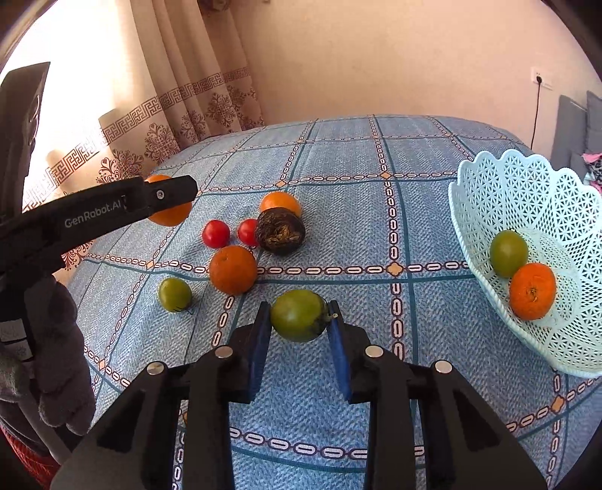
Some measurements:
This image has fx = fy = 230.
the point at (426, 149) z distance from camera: 27.0 cm
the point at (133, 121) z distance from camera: 44.6 cm
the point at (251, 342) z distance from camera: 8.5 cm
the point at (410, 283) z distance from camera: 15.4 cm
